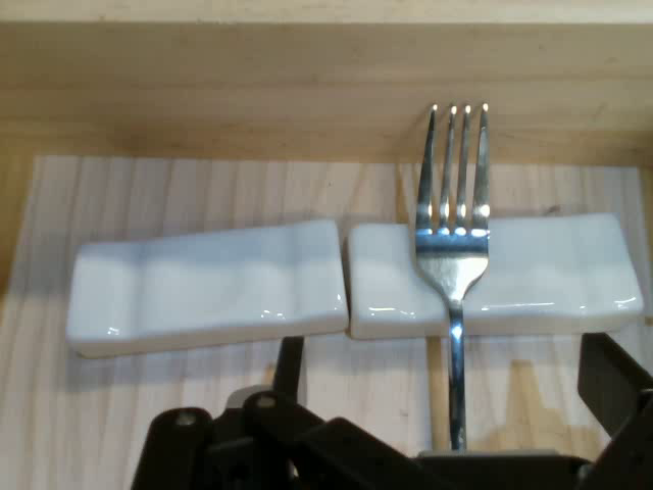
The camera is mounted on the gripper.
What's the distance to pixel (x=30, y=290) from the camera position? 255 millimetres
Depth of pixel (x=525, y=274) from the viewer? 227 millimetres
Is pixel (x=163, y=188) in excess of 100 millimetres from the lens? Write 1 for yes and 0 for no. 1
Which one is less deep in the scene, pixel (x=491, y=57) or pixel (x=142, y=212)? Pixel (x=491, y=57)
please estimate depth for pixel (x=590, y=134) 238 millimetres
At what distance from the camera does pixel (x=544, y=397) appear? 231 millimetres
